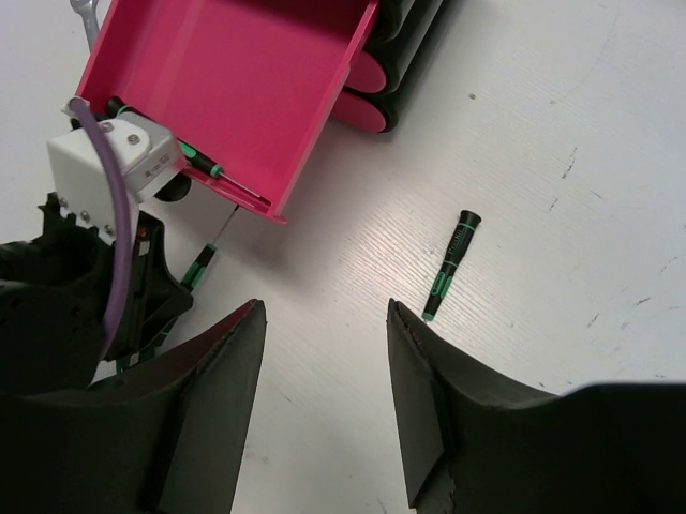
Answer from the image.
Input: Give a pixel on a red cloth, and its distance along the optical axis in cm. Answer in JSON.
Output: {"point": null, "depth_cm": null}
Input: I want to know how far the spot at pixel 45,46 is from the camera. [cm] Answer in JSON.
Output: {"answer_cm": 46.6}
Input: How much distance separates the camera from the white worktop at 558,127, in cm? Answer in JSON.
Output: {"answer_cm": 38.2}
